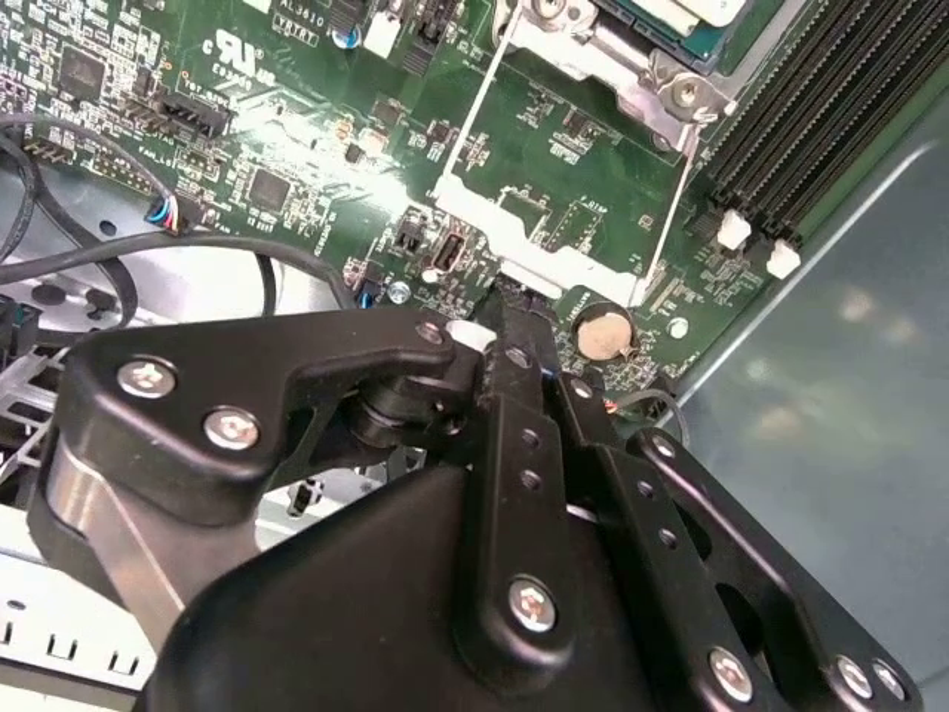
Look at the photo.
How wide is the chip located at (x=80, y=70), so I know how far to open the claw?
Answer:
0.012 m, roughly.
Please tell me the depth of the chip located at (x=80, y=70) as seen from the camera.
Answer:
About 0.166 m.
